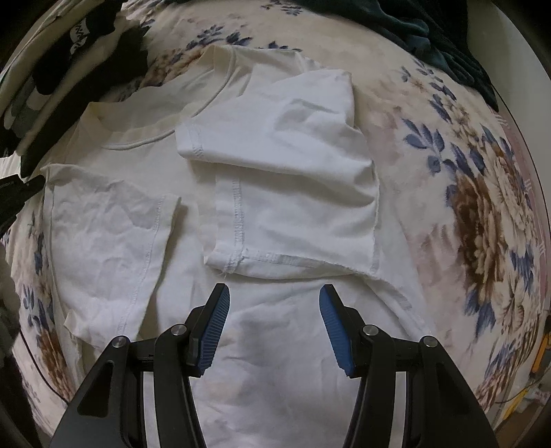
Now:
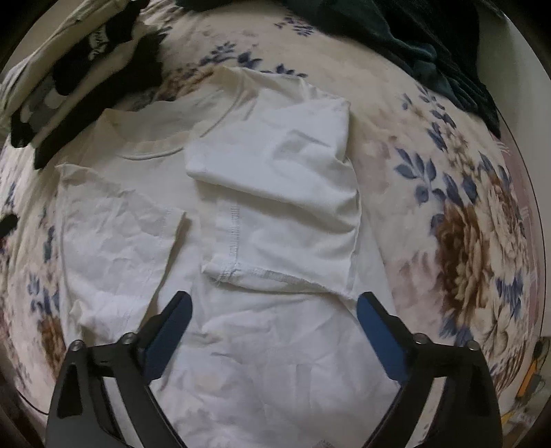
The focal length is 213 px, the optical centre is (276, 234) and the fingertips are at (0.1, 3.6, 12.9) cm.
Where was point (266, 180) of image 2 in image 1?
[270, 152]
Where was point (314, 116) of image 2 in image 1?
[316, 86]
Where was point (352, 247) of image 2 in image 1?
[374, 221]
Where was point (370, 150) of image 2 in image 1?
[377, 120]
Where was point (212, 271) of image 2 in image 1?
[216, 261]
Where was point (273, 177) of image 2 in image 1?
[277, 150]
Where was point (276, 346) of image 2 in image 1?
[297, 341]
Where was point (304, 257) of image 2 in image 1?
[321, 236]
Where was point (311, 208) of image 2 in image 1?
[324, 179]
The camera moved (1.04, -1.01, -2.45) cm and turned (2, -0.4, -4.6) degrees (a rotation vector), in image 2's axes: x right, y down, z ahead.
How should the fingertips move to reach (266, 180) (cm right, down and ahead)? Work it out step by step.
Same point in image 1: (270, 152)
Lens distortion: too large to triangulate
Estimated depth ≈ 18.0 cm
Right of the camera = (x − centre x) × depth ÷ focal length = (266 − 276) × 18.0 ÷ 213 = -0.8 cm
Down from the camera = (y − centre y) × depth ÷ focal length = (180 − 234) × 18.0 ÷ 213 = -4.6 cm
From the fingertips = (right, down, depth) − fingertips = (-0.8, -4.6, 18.0) − (0.1, 3.6, 12.9) = (-0.9, -8.2, 5.1) cm
Would closing now pinch that exact spot? no
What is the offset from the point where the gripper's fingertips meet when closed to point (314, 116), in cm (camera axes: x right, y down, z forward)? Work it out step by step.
Same point in image 1: (316, 86)
Lens distortion: too large to triangulate
Estimated depth ≈ 19.3 cm
Right of the camera ≈ 3.9 cm
Down from the camera ≈ -12.1 cm
From the fingertips = (right, down, depth) − fingertips = (3.9, -12.1, 19.3) − (0.1, 3.6, 12.9) = (3.8, -15.7, 6.4) cm
Would closing now pinch that exact spot? no
